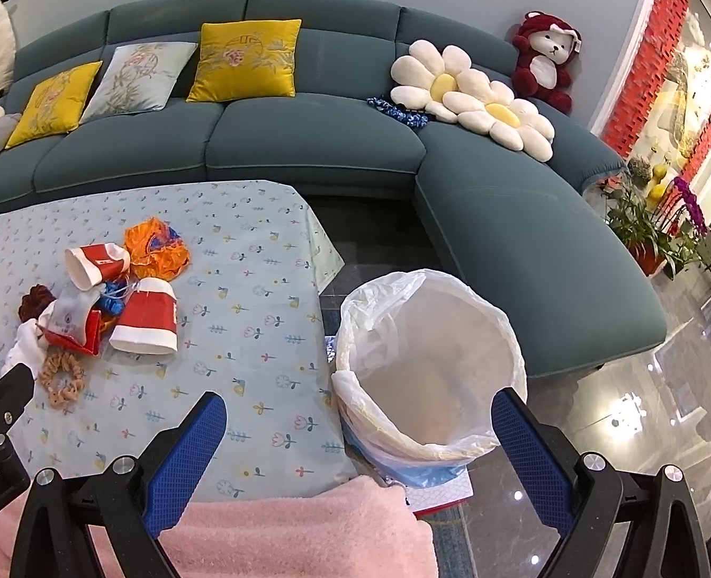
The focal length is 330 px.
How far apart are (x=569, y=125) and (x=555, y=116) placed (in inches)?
3.60

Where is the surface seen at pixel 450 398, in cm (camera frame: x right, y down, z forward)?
(16.0, 18.2, 51.4)

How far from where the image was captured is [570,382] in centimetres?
97.0

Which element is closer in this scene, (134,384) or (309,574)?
(309,574)

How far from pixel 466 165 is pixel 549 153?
555 mm

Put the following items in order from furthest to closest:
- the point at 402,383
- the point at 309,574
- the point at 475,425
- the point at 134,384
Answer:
1. the point at 402,383
2. the point at 475,425
3. the point at 134,384
4. the point at 309,574

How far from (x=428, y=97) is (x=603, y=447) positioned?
1.571m

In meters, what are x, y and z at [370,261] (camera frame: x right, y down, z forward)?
(0.054, -0.097, 1.162)

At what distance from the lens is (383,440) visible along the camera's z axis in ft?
0.992

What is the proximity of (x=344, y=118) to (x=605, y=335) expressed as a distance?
3.296 ft

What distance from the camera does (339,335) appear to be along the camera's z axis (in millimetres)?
362

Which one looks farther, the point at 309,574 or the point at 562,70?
the point at 562,70

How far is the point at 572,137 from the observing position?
3.835 ft

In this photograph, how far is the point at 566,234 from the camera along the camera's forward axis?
0.766 metres

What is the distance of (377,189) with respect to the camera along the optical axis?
1072 millimetres

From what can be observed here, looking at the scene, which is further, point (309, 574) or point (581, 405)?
point (581, 405)

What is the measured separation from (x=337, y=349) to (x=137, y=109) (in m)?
1.196

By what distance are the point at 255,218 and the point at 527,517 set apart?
96.8 centimetres

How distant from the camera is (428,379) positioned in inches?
21.54

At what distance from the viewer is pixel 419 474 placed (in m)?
0.299

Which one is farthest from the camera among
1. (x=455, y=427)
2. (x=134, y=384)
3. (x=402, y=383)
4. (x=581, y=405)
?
(x=581, y=405)

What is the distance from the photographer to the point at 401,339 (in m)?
0.523

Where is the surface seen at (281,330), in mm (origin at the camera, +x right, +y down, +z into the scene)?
(-89, 50, 390)
